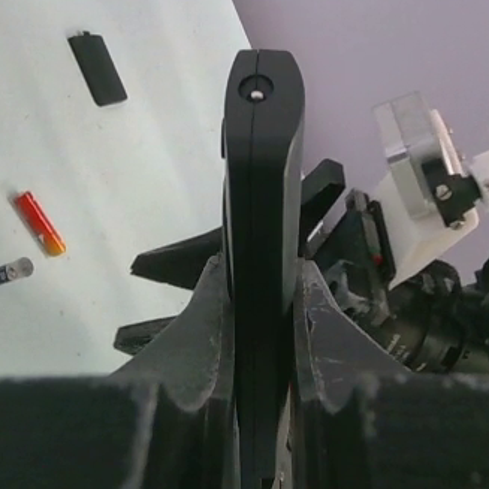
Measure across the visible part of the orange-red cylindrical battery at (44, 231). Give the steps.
True size ≈ 4.2 cm
Endpoints: (20, 195), (59, 254)
Apparent size = √((59 - 20)² + (254 - 195)²) = 71 px
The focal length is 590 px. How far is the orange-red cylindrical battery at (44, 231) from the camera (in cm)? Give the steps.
Distance from the camera = focal length × true size / apparent size = 590 × 4.2 / 71 = 34.9 cm
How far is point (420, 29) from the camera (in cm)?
77.8
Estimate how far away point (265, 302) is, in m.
0.107
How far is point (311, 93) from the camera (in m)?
0.849
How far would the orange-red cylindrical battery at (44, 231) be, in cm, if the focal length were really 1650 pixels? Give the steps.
Distance from the camera = focal length × true size / apparent size = 1650 × 4.2 / 71 = 97.6 cm
